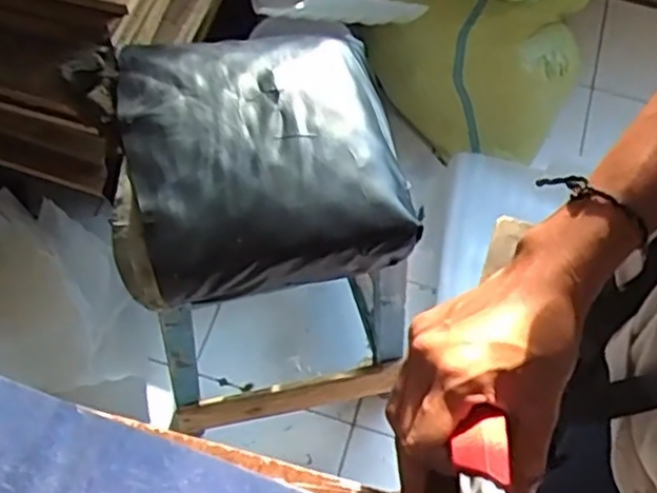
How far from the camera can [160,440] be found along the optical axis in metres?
0.411

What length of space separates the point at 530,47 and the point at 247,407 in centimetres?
82.2

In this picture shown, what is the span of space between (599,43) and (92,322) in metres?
1.204

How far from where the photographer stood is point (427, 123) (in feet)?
4.952

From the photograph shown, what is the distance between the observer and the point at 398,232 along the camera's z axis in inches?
33.73

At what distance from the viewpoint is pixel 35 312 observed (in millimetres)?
1225

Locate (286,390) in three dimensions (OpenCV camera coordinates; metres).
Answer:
(-0.063, 0.218, 1.148)

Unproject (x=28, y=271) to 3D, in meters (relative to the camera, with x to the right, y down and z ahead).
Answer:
(-0.490, 0.040, 1.234)

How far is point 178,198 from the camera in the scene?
0.809 metres

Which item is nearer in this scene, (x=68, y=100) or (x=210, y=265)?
(x=210, y=265)

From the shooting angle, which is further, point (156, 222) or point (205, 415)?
point (205, 415)

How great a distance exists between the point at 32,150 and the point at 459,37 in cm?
76.3

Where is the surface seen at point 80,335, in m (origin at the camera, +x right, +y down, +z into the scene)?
(-0.407, 0.146, 1.239)

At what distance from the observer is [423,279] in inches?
56.33

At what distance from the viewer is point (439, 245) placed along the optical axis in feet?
4.679

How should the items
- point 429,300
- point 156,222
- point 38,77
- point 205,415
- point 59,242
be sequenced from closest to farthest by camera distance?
1. point 156,222
2. point 38,77
3. point 205,415
4. point 59,242
5. point 429,300

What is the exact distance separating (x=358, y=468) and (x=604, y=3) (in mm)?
1093

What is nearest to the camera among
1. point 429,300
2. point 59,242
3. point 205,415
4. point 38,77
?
point 38,77

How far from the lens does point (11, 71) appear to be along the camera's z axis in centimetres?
92.9

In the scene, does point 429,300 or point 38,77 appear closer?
point 38,77

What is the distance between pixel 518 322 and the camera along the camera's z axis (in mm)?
389

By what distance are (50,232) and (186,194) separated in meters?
0.553

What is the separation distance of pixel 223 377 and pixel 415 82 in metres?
0.643
